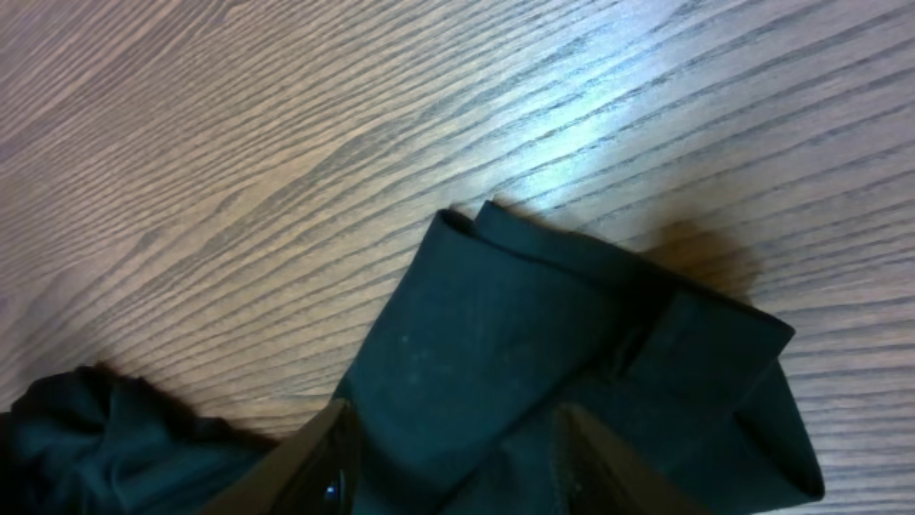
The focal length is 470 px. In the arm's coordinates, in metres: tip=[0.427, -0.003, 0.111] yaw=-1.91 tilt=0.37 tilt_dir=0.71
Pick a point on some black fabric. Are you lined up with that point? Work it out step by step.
Black fabric: pixel (535, 321)
Spot straight below the gripper: (537, 279)
Error right in the picture ≈ 0.000 m
Error up in the picture ≈ -0.018 m
Picture right, in the arm's axes = (cos(yaw), sin(yaw)) = (cos(-1.91), sin(-1.91)) = (-0.333, -0.943)
Picture up, in the arm's axes = (-sin(yaw), cos(yaw)) = (0.943, -0.333)
Move = error right × picture right + error up × picture up = 0.000 × (-0.333, -0.943) + (-0.018) × (0.943, -0.333) = (-0.017, 0.006) m
New position = tip + move = (0.427, -0.003) + (-0.017, 0.006) = (0.410, 0.003) m
Distance to move = √((-0.017)² + 0.006²) = 0.018 m
Lined up (within 0.02 m)? 0.018 < 0.02, so yes
